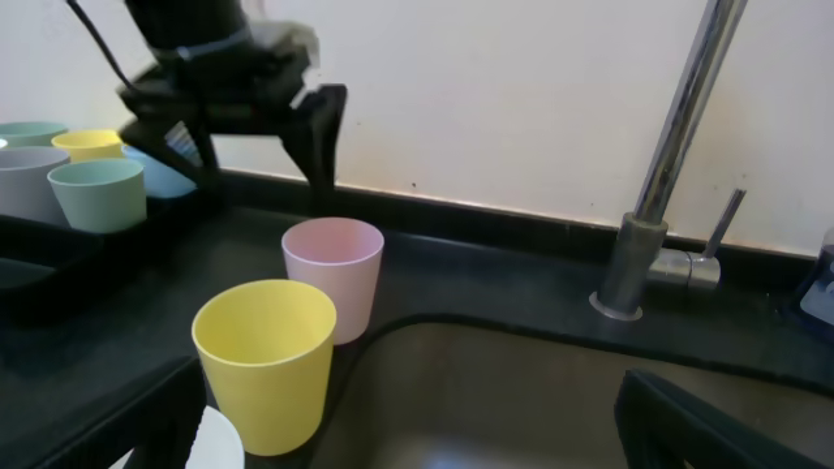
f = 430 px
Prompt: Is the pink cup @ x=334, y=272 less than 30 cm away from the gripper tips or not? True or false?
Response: True.

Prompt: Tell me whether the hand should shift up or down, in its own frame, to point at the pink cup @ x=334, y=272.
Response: Down.

